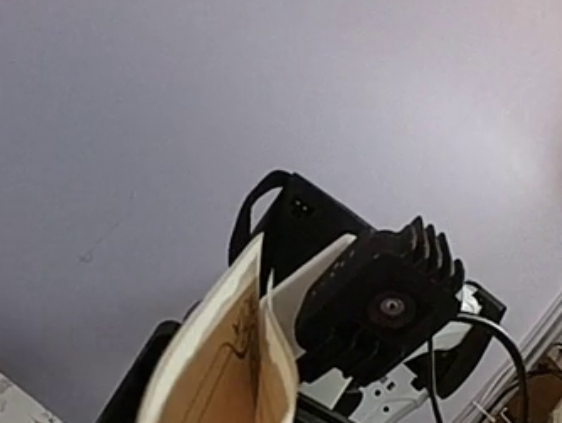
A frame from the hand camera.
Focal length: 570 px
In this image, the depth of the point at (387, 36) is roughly 29.1 inches.
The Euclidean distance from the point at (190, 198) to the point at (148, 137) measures 3.7 inches.
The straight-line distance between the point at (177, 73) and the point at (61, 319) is 14.1 inches.
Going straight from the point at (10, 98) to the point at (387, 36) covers 20.0 inches.
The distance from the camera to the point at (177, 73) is 27.9 inches.
